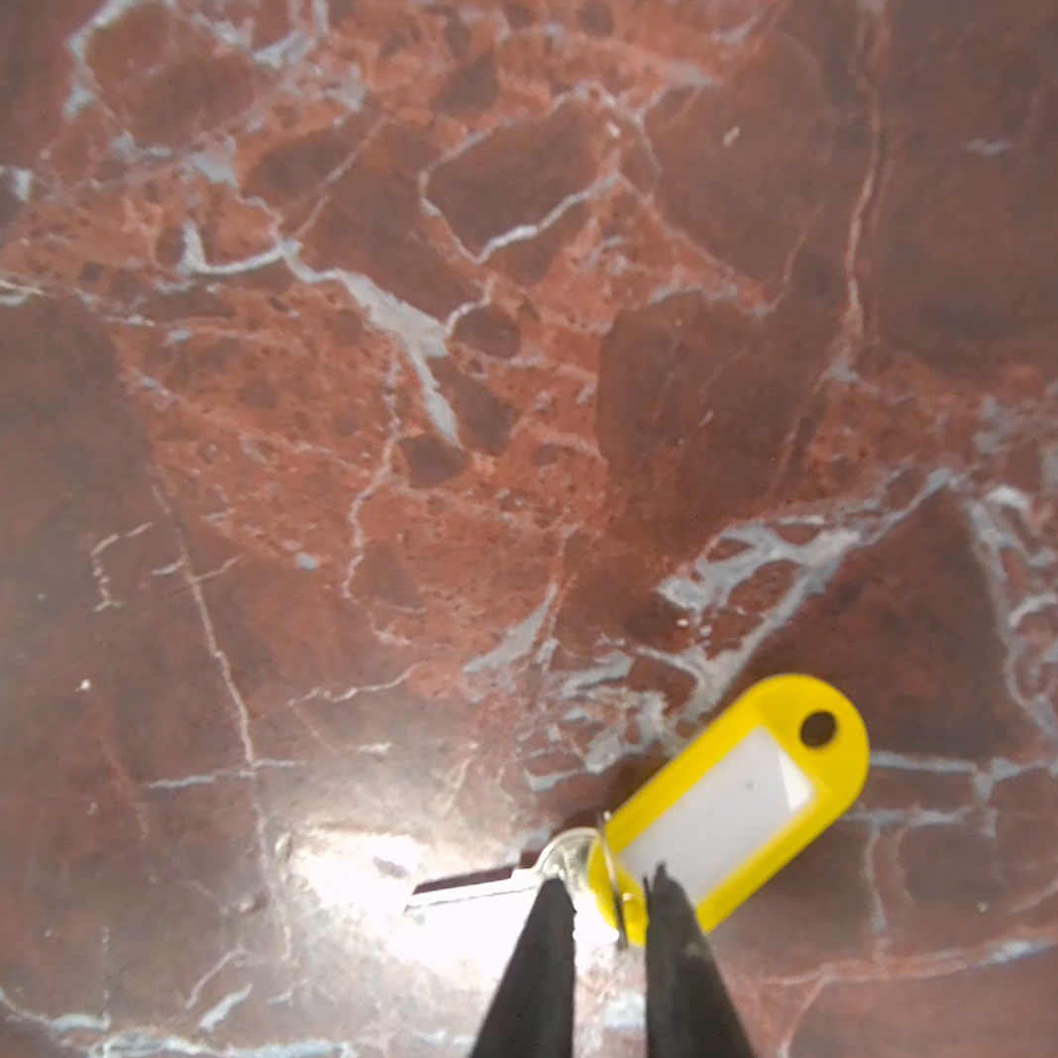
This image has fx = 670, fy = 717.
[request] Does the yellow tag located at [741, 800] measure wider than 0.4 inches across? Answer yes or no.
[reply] Yes
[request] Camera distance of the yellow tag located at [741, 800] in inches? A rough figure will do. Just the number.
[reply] 4
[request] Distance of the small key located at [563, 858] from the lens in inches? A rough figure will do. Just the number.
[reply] 4
